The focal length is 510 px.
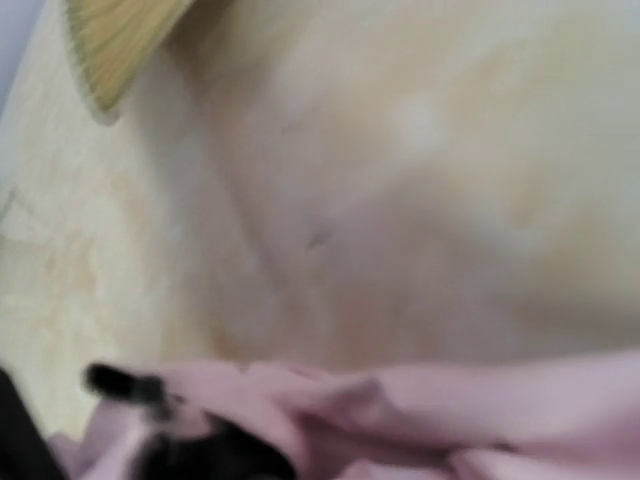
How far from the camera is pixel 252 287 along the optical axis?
0.146m

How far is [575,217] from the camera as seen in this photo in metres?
0.084

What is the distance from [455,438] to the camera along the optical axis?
0.081 meters

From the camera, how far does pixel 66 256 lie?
0.904ft

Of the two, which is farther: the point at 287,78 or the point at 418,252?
the point at 287,78

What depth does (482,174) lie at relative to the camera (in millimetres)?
99

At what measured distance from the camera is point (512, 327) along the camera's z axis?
90 mm

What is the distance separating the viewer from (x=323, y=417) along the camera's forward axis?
0.323 ft

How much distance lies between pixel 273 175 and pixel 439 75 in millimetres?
58

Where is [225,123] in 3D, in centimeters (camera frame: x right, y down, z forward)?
(-3.1, -4.0, 17.2)

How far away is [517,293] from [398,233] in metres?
0.031

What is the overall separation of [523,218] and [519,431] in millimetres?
39

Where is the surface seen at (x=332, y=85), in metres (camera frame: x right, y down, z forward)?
(0.005, -0.042, 0.136)

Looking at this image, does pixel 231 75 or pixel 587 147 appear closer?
pixel 587 147

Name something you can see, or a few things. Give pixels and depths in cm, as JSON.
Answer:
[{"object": "yellow straw mat", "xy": [115, 41], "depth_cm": 18.9}]

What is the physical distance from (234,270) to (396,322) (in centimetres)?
6.2

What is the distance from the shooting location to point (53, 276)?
0.948 feet

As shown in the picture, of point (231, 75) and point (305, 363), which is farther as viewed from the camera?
point (231, 75)
